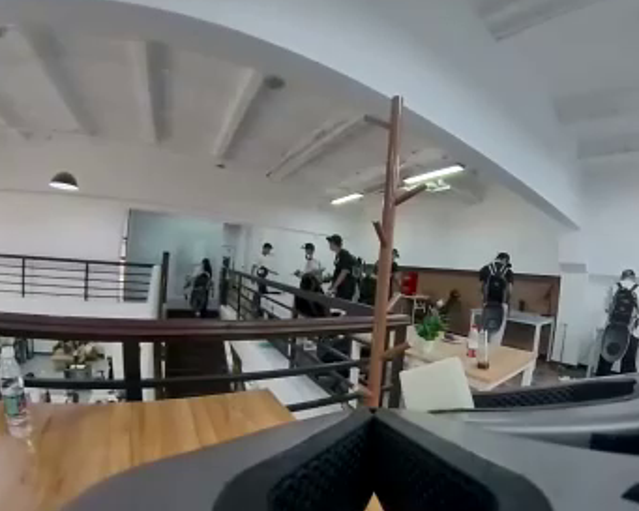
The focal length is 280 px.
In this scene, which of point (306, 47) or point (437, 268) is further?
point (437, 268)

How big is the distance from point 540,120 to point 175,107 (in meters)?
5.02

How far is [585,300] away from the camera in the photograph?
2.85 metres

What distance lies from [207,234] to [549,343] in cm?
664.1

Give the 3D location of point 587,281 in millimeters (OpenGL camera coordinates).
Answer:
(3689, -327, -2859)

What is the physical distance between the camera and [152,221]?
5461mm

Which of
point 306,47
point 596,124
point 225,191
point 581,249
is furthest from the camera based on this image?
point 225,191

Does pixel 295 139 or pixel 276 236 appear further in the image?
pixel 276 236

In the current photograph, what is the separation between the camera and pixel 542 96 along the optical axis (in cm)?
229.2

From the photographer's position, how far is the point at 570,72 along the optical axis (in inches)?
73.46

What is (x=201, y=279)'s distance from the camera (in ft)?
18.92

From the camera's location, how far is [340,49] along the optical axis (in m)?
1.18

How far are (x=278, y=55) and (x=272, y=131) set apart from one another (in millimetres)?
3803

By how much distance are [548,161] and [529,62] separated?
40.83 inches

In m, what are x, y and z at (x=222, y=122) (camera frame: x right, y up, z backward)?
(-1.682, 2.227, -4.581)

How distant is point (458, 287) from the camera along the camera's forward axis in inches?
186.65

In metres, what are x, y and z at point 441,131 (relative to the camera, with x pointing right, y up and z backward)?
(0.706, 0.760, -1.528)

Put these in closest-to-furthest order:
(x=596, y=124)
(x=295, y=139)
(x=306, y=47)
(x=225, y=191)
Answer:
(x=306, y=47), (x=596, y=124), (x=295, y=139), (x=225, y=191)

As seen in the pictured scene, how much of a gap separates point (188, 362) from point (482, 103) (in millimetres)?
5228

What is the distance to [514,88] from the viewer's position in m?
2.00

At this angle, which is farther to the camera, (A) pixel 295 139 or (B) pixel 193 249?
(B) pixel 193 249

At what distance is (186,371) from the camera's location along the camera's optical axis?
3996mm

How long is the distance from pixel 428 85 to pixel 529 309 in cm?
399.7
